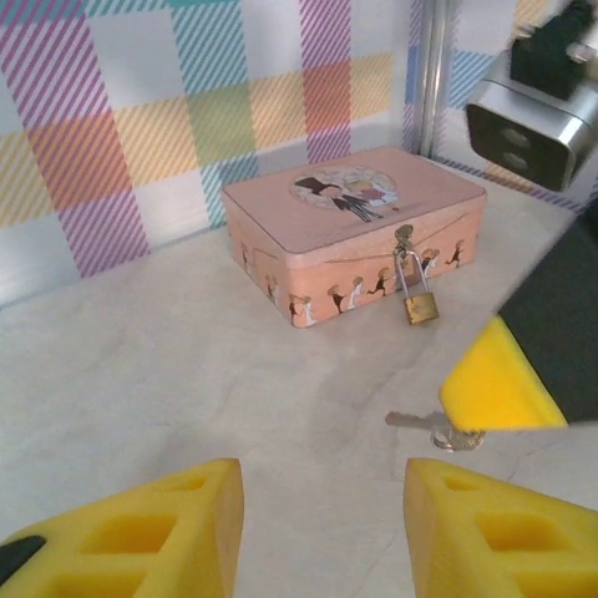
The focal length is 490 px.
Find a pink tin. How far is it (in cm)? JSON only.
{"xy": [351, 224], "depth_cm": 47.1}
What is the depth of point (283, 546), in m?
0.31
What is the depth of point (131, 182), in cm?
56.6
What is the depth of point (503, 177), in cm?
79.3
